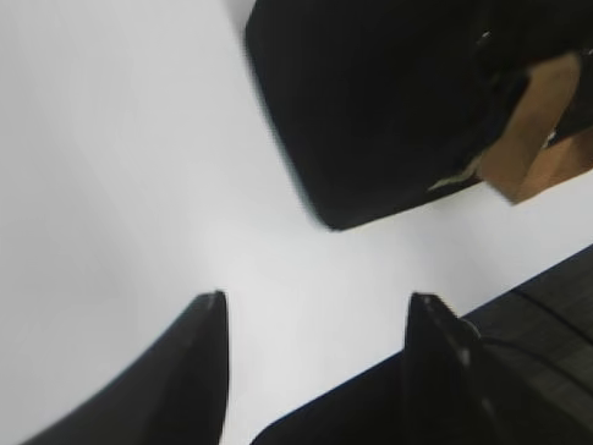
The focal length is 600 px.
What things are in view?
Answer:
A white surface, a large black object, a tan strip-like piece, a dark area with a thin cable, and two dark gripper fingers.
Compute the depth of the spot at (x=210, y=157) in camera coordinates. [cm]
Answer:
33.4
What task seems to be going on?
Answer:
Unclear, perhaps reaching toward a black object
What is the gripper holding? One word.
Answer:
Nothing
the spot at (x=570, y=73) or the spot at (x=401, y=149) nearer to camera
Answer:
spot at (x=570, y=73)
